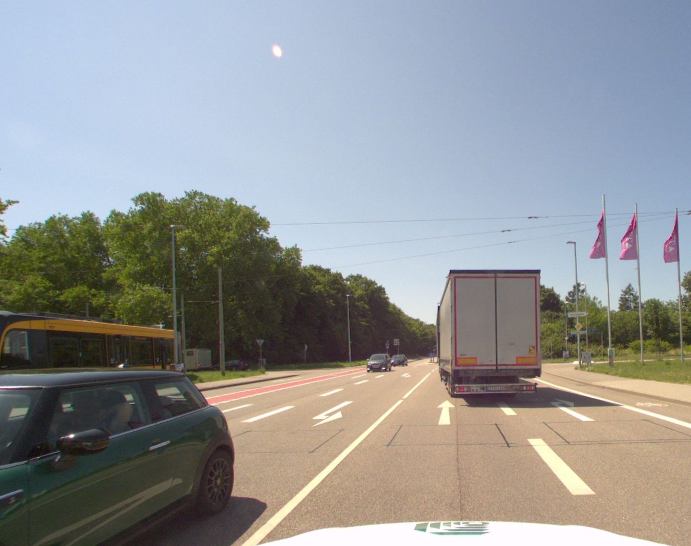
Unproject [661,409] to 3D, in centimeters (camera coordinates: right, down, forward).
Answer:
(742, 309, 926)

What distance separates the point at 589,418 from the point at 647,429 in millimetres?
1668

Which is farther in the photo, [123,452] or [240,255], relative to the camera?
[240,255]

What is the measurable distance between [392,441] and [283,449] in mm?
1746

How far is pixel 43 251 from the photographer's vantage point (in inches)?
3111

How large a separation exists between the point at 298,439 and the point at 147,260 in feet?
190

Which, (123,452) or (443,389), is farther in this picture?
(443,389)

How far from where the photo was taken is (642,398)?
1180 centimetres

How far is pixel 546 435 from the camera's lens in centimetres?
706

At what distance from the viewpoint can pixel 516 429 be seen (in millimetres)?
7836

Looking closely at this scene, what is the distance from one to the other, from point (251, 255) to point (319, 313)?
12481 millimetres

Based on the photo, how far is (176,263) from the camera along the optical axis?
70.0 metres

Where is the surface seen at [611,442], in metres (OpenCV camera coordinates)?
(4.13, 2.56, 6.22)

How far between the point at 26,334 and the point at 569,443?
67.1 feet

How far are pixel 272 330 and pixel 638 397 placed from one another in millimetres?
55190

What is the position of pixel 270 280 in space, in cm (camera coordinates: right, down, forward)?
(-898, 114, 6223)

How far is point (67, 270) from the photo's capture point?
251ft

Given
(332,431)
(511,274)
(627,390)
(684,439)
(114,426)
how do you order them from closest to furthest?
(114,426) < (684,439) < (332,431) < (511,274) < (627,390)

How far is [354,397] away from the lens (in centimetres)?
1541

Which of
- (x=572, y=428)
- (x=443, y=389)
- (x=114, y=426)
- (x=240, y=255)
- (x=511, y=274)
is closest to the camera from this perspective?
(x=114, y=426)

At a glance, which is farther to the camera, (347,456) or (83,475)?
(347,456)

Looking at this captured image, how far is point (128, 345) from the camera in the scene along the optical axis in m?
25.8

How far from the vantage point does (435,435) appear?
25.6 feet
